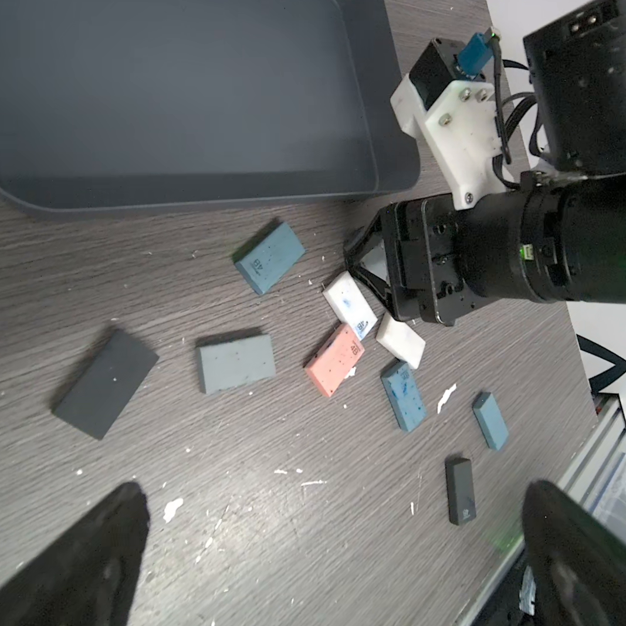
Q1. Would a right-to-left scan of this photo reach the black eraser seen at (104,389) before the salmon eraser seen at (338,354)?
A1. No.

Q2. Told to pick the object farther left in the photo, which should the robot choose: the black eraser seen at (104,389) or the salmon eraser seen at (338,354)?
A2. The black eraser.

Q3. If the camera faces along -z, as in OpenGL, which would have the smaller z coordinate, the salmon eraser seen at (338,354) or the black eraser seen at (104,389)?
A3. The salmon eraser.

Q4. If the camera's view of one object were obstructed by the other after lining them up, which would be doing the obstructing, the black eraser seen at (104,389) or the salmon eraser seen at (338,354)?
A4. The black eraser.

